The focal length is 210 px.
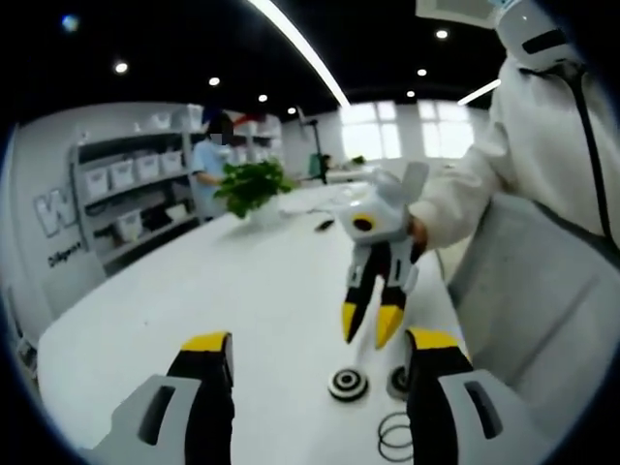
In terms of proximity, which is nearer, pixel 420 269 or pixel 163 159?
pixel 420 269

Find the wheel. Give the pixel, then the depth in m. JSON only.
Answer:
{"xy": [348, 385], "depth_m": 0.175}

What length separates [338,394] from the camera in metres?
0.168

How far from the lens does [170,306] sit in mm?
379

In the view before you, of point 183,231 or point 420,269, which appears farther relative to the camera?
point 183,231

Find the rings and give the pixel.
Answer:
(392,436)

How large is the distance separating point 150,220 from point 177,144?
3.666ft

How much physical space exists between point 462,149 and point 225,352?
18.606 feet

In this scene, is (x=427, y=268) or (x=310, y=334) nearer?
(x=310, y=334)

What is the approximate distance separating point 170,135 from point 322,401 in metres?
2.696

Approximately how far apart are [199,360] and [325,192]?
153.2 cm

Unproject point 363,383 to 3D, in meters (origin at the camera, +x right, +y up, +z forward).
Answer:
(0.053, -0.156, 0.176)

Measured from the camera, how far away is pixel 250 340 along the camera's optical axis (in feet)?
0.922

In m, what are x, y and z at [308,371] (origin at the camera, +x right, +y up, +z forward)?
(-0.008, -0.168, 0.219)

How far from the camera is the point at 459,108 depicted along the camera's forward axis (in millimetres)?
3434

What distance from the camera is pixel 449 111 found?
11.711 ft

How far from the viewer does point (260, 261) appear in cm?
55.9

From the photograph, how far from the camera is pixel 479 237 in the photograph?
0.271 meters

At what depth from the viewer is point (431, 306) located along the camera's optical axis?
0.932 feet
